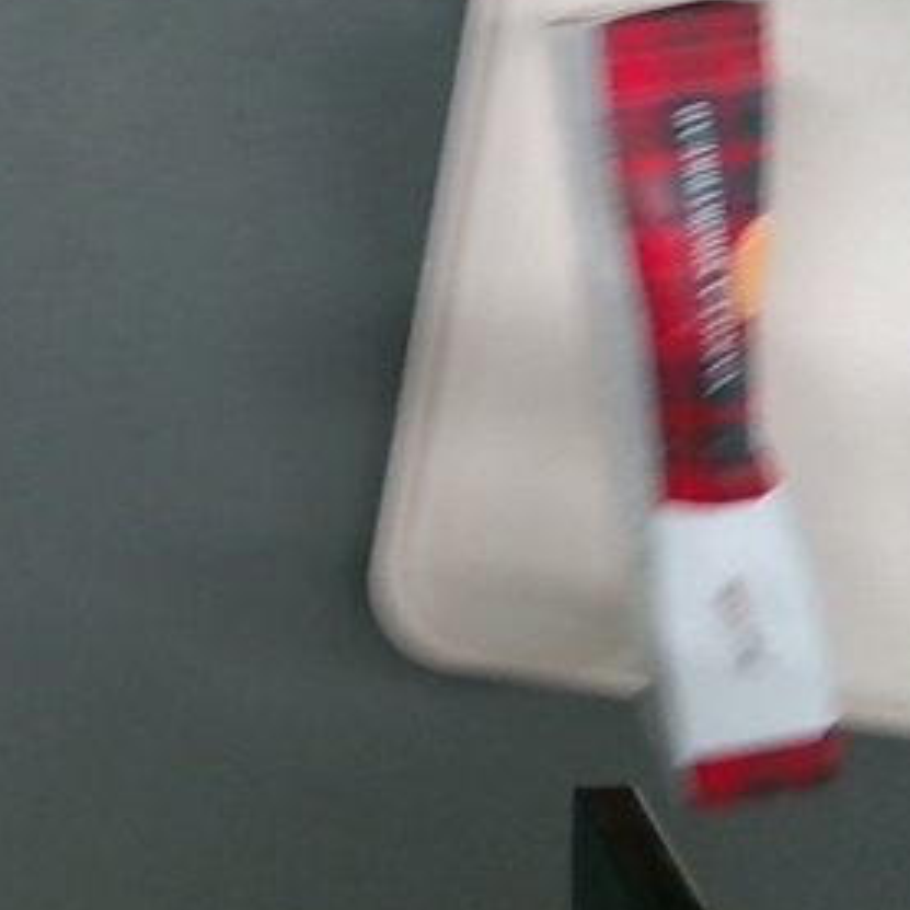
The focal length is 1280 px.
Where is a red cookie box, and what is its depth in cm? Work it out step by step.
Location: (701, 389)
Endpoints: (656, 10), (735, 797)
Span in the image = √((735 − 656)² + (797 − 10)²) = 791 px
Real span ≈ 21.5 cm
Depth = focal length × real span / span in the image = 1280 × 21.5 / 791 = 34.8 cm
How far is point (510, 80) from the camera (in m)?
0.393
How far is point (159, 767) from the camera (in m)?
0.453
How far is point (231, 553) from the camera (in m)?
0.433
